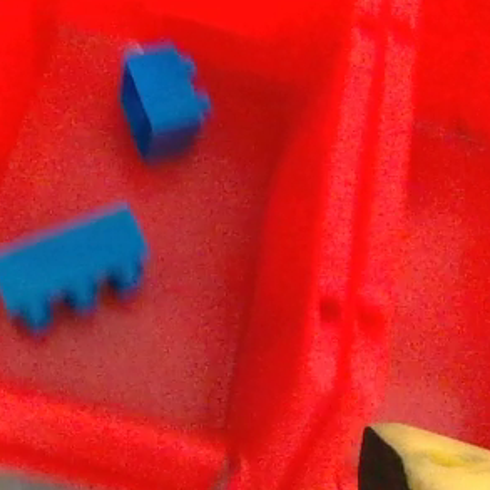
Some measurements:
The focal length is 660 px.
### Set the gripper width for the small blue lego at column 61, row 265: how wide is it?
2.9 cm

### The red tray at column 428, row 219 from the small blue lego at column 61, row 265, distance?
15.0 cm

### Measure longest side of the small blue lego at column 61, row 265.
4.7 cm

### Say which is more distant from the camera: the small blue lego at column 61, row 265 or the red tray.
The red tray

